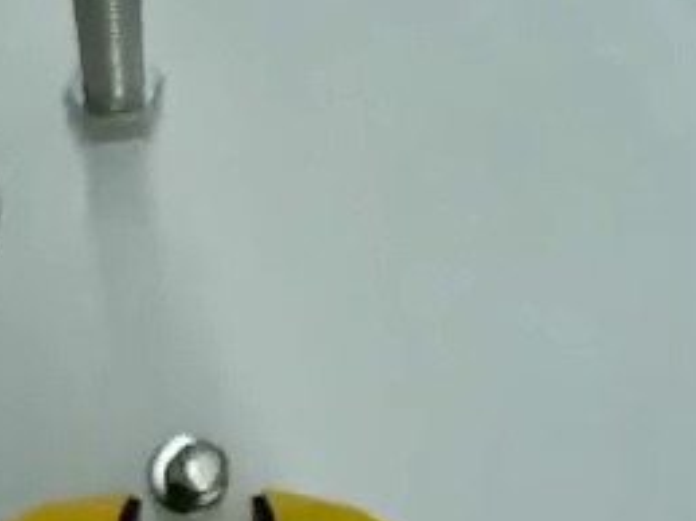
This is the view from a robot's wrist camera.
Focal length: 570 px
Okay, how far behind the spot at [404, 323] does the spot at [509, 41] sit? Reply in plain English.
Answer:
8.0 cm behind.
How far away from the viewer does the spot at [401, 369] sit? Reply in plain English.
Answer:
16.9 cm.
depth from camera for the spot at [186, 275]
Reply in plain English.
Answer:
Maybe 16.0 cm.
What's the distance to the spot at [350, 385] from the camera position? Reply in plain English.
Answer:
16.2 cm from the camera.
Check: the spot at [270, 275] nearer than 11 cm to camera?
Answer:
Nope
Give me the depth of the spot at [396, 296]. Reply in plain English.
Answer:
It's 17.8 cm away.
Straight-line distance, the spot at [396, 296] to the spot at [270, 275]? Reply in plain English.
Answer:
Just about 4.0 cm.
